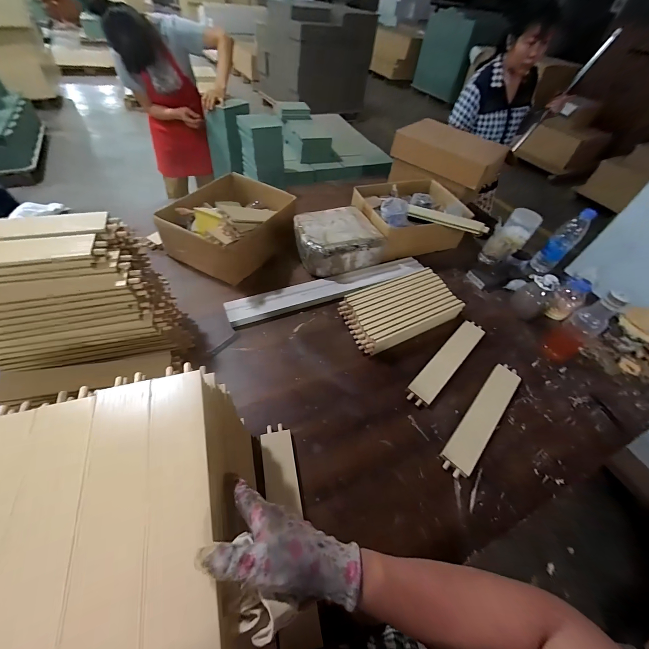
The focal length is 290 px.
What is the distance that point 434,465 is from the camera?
1.783 feet

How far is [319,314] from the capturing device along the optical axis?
0.74m

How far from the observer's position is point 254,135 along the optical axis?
1.19 metres

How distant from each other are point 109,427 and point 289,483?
0.961 ft

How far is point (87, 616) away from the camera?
220mm

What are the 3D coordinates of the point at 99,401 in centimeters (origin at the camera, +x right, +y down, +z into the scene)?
(-24.7, 8.5, 32.0)

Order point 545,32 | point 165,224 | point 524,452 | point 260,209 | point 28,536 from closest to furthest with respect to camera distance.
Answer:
point 28,536, point 524,452, point 165,224, point 260,209, point 545,32

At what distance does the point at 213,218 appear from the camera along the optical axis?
2.396ft

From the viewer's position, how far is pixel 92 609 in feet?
0.73

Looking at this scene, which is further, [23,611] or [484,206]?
[484,206]

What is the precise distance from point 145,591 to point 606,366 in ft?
3.18

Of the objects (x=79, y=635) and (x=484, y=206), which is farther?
(x=484, y=206)

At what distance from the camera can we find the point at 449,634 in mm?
255

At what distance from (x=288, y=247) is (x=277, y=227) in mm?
73

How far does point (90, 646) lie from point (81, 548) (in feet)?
0.22

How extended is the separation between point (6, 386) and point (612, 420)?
1209 mm

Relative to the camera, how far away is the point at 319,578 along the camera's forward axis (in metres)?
0.25

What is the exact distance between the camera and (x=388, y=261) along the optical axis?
0.91 metres

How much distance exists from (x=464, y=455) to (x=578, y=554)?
1031 millimetres

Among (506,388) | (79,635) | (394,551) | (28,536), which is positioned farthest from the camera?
(506,388)

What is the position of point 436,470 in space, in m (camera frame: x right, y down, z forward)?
(0.206, 0.270, 0.537)

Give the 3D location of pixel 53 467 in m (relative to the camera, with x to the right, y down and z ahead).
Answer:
(-0.259, 0.137, 0.279)

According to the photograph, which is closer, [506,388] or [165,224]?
[506,388]
